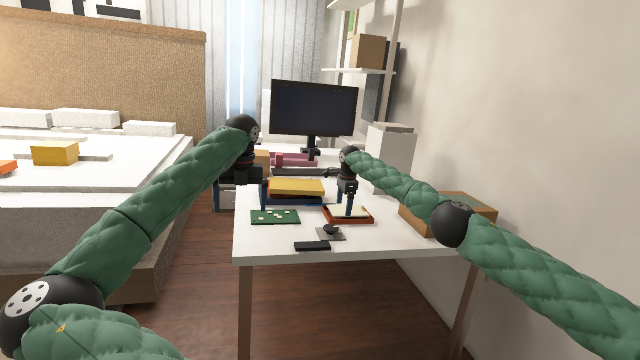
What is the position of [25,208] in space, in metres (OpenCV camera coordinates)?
(-1.467, 0.142, 1.529)

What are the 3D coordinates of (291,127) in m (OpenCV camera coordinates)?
(-0.234, -0.431, 2.523)

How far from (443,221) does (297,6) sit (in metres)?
3.80

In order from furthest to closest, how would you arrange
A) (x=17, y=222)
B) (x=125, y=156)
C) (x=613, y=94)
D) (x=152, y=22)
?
(x=152, y=22), (x=125, y=156), (x=17, y=222), (x=613, y=94)

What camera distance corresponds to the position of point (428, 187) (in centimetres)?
86.2

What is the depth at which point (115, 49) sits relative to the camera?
117.34 inches

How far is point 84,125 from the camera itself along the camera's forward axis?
115.03 inches

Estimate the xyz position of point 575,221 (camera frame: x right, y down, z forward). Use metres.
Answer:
(0.987, 0.160, 1.186)

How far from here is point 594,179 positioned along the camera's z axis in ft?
3.69

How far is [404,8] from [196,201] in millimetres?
2689

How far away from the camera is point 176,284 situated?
2.01 m

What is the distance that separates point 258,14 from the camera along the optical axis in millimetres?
3767

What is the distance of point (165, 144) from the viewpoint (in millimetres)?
2805

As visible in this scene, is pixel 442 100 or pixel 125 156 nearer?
pixel 442 100

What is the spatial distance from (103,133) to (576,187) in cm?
353.7

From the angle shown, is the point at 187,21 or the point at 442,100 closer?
the point at 442,100

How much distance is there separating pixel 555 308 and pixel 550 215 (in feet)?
3.04

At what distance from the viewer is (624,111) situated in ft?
3.41

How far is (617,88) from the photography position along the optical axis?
1.06 m

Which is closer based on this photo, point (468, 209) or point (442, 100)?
point (468, 209)

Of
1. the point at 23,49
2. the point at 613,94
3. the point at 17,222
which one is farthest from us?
the point at 23,49

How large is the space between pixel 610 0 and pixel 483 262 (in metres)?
1.14

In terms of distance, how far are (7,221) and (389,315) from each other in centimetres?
213.6
